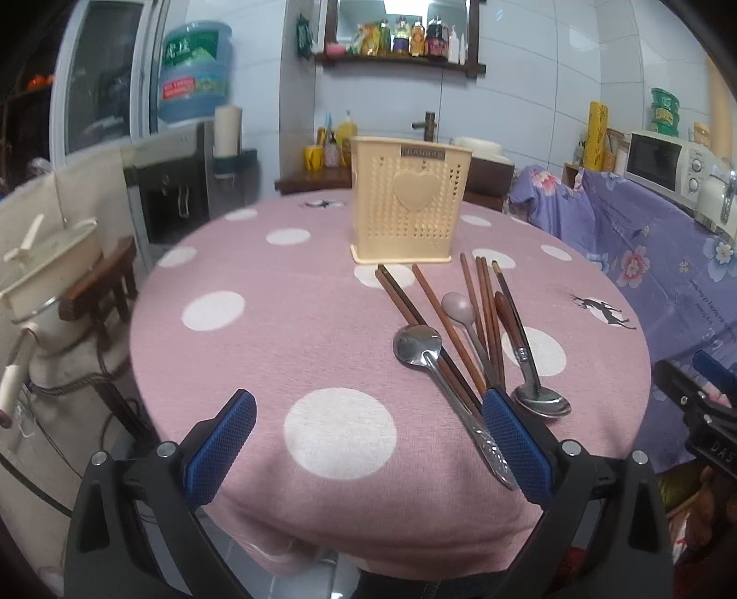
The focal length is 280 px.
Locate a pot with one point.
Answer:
[50, 262]

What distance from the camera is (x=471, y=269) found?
35.6cm

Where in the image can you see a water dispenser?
(180, 194)

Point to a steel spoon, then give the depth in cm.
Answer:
(417, 346), 21.2 cm

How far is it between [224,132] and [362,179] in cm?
68.3

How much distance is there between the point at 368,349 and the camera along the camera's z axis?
0.744 feet

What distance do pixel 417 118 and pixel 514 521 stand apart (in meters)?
1.400

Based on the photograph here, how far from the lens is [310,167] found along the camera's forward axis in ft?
3.619

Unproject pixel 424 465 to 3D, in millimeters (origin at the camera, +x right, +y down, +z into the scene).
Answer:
(32, 92, 145)

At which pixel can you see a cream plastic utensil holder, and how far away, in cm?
(409, 207), 31.5 cm

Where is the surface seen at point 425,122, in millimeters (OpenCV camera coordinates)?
(245, -803, 1010)

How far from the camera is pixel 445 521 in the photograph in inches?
4.54

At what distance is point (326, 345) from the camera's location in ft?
0.748

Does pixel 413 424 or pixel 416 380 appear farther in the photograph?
pixel 416 380

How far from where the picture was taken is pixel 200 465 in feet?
0.198

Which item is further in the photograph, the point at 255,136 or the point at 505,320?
the point at 255,136

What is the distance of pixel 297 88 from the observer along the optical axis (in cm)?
85.9

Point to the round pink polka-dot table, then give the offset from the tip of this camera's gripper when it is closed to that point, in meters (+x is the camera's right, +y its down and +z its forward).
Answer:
(258, 322), offset (-0.101, -0.022, 0.116)

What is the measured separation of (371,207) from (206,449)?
0.964 feet

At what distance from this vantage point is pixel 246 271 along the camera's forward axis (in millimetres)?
326

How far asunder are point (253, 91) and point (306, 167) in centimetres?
44.3

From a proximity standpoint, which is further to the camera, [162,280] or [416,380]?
[162,280]

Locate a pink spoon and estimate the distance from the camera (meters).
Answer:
[458,306], 0.260 meters
